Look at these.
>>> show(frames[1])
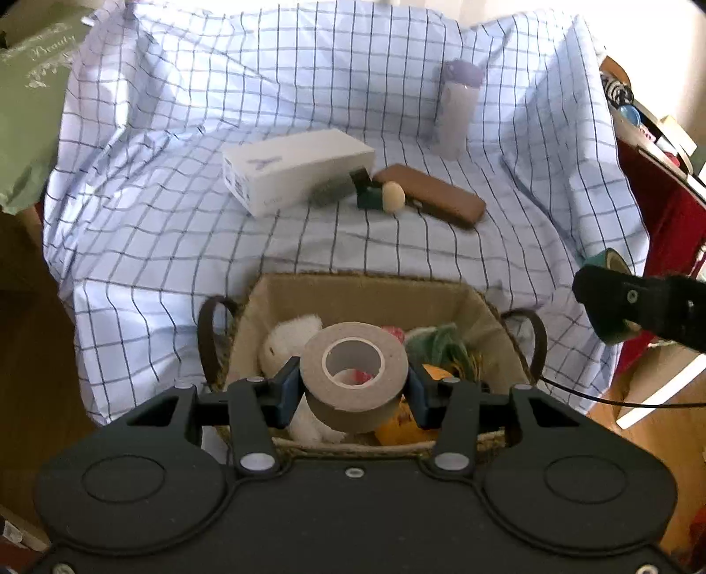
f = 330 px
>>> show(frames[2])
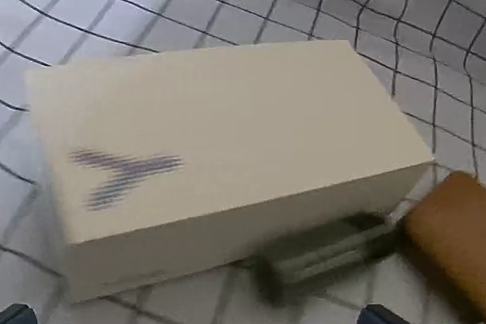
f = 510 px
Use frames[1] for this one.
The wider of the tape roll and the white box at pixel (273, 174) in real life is the white box.
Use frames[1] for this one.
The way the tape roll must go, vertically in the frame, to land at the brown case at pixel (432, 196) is up.
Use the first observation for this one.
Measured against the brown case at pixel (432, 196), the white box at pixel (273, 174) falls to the left in the image.
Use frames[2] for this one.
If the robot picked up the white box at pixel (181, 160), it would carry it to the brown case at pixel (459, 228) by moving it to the right in the frame.
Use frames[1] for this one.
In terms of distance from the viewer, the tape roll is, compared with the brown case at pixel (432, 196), closer.
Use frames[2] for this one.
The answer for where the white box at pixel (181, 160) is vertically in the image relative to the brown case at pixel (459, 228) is up.
